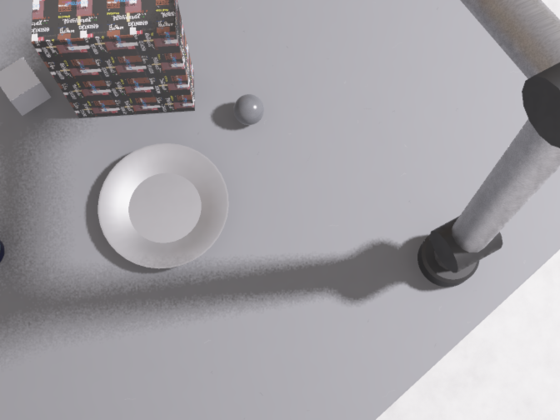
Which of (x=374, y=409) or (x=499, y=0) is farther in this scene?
(x=374, y=409)

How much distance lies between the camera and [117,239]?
3.099 feet

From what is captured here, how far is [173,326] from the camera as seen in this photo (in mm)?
927

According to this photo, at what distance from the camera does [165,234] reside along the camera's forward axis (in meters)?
0.959

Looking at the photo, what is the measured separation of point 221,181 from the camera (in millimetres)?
966

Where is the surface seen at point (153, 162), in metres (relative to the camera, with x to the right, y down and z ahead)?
(-0.174, -0.066, 0.982)

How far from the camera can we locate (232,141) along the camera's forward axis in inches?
39.50

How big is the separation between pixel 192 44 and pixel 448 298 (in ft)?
1.677

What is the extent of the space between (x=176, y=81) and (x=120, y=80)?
71 millimetres

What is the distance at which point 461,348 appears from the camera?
5.531ft

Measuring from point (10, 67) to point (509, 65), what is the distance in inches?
27.83

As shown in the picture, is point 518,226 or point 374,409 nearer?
point 374,409

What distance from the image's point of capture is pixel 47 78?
3.379 feet

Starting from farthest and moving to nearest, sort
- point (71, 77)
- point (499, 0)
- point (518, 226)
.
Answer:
1. point (518, 226)
2. point (71, 77)
3. point (499, 0)

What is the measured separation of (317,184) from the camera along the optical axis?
98.6cm

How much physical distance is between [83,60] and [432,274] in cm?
50.9

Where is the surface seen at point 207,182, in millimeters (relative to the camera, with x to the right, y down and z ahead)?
(-100, -38, 973)

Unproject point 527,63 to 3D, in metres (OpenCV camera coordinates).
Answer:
(0.180, -0.107, 0.528)

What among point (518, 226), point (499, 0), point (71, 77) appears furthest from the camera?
point (518, 226)

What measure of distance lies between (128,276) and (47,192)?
6.59 inches

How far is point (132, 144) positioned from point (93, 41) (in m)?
0.210

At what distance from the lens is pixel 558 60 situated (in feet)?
1.665
